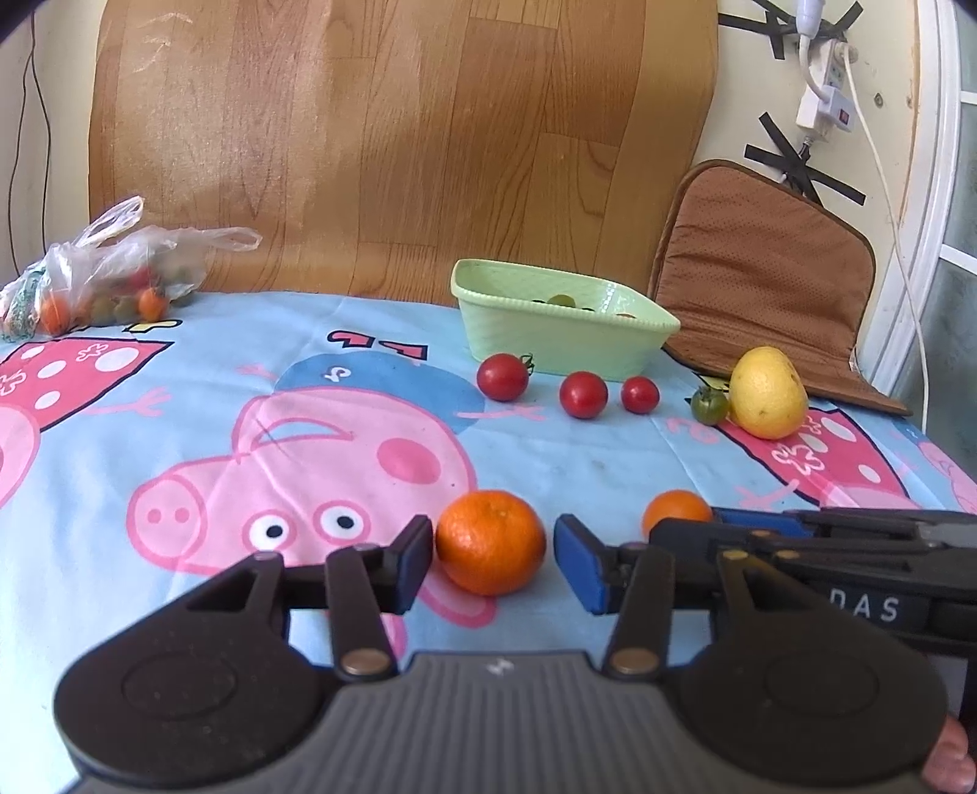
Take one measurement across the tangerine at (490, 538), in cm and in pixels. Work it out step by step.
True size ≈ 3.5 cm
Opposite edges: (490, 490), (490, 595)
Apparent size = 595 - 490 = 105 px
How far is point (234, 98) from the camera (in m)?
0.341
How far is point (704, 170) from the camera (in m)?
0.426
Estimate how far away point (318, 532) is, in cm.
16.5
